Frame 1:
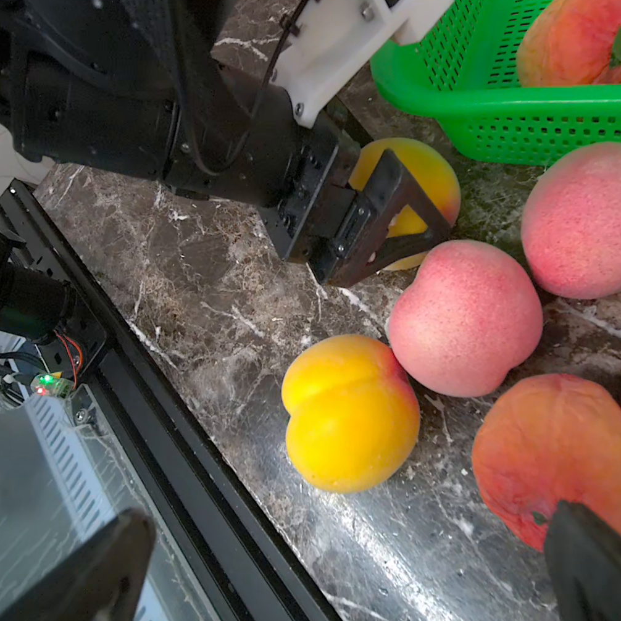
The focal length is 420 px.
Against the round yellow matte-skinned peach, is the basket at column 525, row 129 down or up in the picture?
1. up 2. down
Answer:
1
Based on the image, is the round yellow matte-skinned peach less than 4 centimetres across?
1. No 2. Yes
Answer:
1
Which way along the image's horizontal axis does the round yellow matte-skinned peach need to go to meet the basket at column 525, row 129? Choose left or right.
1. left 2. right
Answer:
2
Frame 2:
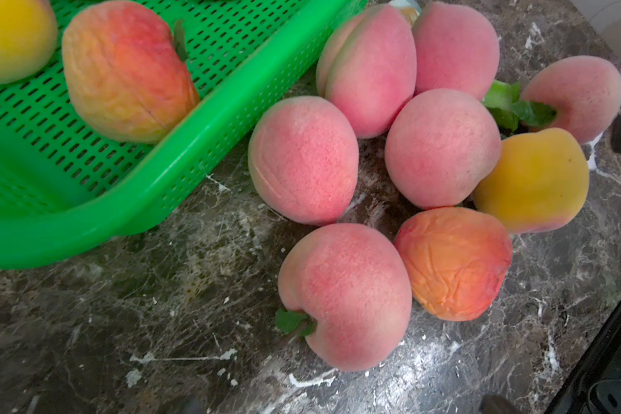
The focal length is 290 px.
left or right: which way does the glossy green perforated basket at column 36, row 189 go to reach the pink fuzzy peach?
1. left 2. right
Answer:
2
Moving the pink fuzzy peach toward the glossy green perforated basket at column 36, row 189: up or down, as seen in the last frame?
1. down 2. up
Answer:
2
